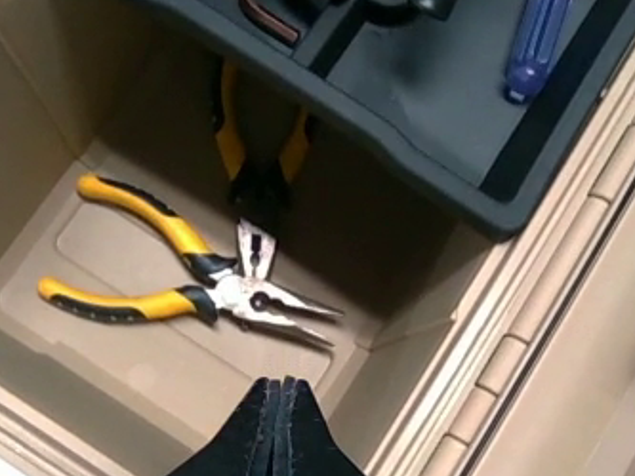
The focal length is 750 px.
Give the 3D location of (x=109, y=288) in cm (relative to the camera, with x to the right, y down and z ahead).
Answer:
(-11.5, 2.8, 41.0)

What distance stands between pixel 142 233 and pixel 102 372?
8.0 cm

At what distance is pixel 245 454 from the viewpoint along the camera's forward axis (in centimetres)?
10.0

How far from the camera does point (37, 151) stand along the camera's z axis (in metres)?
0.371

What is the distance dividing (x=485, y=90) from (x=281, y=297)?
0.150 m

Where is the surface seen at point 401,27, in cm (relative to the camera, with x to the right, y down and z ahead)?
(3.5, -8.8, 32.5)

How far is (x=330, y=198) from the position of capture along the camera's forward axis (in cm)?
43.2

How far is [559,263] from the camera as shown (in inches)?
9.98

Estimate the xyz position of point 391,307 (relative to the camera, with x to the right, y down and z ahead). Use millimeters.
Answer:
(41, 39, 410)

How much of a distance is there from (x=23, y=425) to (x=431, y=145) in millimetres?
189

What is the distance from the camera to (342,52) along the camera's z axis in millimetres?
317

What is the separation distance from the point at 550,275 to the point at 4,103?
0.761ft

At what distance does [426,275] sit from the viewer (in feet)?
1.166

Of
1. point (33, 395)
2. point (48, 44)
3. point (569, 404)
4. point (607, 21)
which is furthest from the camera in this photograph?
point (48, 44)

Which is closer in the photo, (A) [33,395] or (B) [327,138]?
(A) [33,395]

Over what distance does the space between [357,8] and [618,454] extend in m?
0.195

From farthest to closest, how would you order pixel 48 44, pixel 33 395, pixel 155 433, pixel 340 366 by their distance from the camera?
pixel 340 366 → pixel 155 433 → pixel 48 44 → pixel 33 395

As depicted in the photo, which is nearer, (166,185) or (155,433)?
(155,433)

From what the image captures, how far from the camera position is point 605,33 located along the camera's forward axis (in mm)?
290

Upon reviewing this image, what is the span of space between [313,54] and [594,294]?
0.139 meters

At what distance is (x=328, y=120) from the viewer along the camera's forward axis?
0.269 metres

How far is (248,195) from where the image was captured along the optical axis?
1.380 ft
